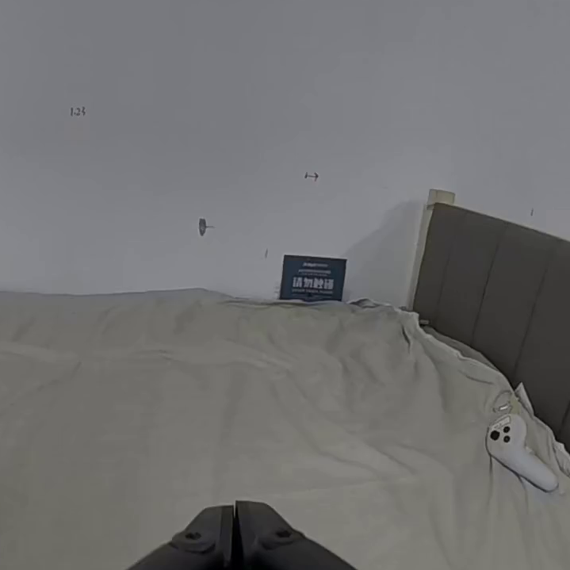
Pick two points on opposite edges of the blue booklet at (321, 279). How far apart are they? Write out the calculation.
True size ≈ 17.9 cm
Endpoints: (281, 277), (344, 281)
Apparent size = √((344 - 281)² + (281 - 277)²) = 63 px
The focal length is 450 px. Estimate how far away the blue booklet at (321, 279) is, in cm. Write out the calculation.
Depth = focal length · true size / apparent size = 450 · 17.9 / 63 = 127.9 cm
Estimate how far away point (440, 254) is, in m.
1.013
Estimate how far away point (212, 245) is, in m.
1.161
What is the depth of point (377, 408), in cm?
65.5
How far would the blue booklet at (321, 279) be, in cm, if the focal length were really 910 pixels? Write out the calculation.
Depth = focal length · true size / apparent size = 910 · 17.9 / 63 = 258.6 cm
